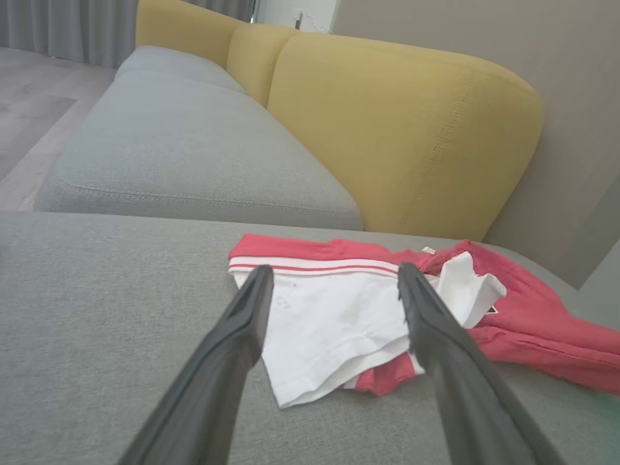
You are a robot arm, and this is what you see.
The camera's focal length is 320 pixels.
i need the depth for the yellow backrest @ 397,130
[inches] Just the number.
26.2

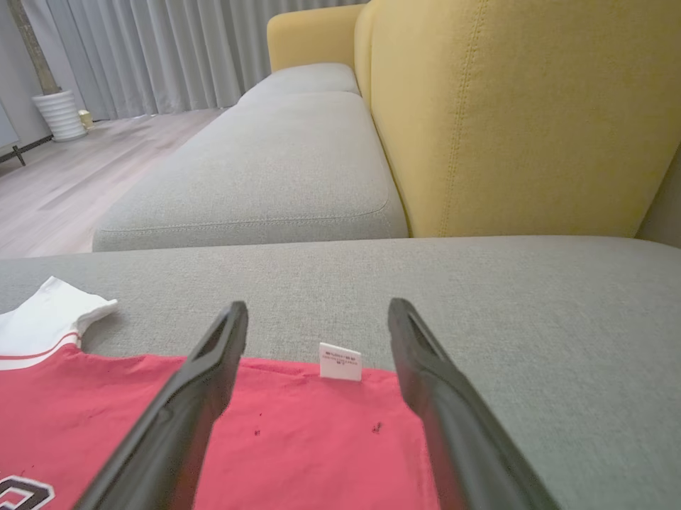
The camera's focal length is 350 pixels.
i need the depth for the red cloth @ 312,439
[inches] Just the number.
7.5

